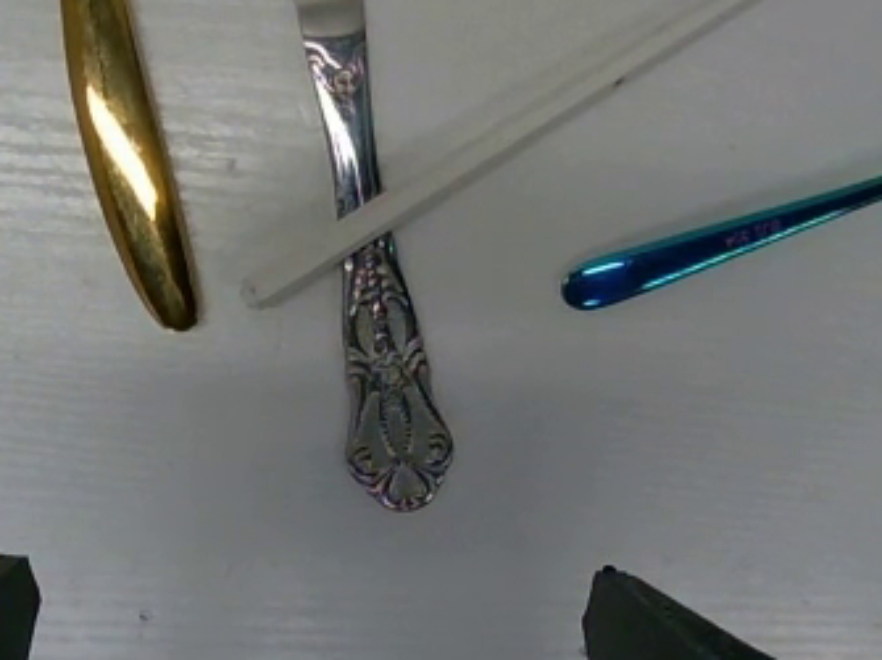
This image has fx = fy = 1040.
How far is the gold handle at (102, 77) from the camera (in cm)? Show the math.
Real size ~ 1.6 cm
Endpoints: (72, 86), (143, 67)
Apparent size = sqrt((143 - 72)**2 + (86 - 67)**2) = 73 px
Depth = focal length * real size / apparent size = 1040 * 1.6 / 73 = 22.8 cm
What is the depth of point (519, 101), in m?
0.24
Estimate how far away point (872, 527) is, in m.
0.27
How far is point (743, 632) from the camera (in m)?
0.28
